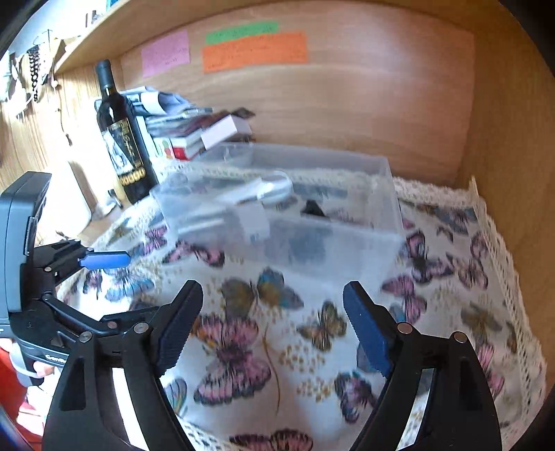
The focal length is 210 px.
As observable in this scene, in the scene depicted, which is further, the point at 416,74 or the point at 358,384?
the point at 416,74

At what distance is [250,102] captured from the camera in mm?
359

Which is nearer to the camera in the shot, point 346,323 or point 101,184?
point 346,323

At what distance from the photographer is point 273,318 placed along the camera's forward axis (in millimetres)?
175

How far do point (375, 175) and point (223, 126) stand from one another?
258mm

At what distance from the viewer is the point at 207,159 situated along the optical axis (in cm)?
30.4

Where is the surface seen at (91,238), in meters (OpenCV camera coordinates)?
(-0.334, 0.016, 0.292)

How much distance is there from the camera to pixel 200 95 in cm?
36.8

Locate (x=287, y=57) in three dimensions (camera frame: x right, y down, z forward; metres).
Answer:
(0.027, -0.299, 0.280)

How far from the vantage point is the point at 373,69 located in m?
0.251

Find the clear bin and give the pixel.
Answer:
(347, 243)

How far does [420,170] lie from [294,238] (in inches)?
13.15

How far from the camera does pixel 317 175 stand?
0.332 metres

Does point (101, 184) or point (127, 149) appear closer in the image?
point (127, 149)

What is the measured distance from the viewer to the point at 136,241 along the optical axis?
262mm

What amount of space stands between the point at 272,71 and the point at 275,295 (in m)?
0.362

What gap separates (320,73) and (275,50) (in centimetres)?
9.0

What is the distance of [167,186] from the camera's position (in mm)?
236
